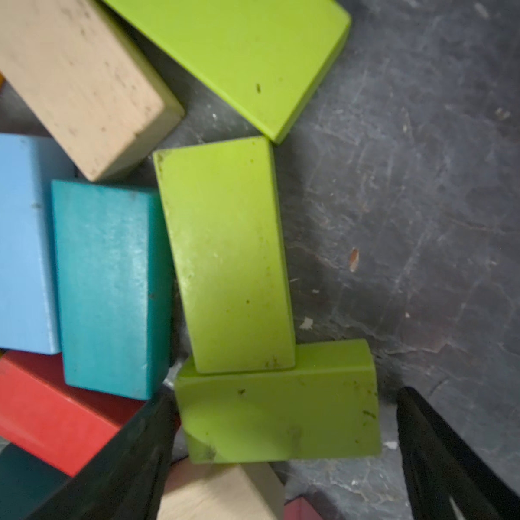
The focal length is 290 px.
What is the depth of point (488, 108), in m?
0.078
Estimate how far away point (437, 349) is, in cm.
9.5
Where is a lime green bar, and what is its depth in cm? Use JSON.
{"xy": [279, 405], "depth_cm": 8.5}
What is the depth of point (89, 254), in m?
0.081
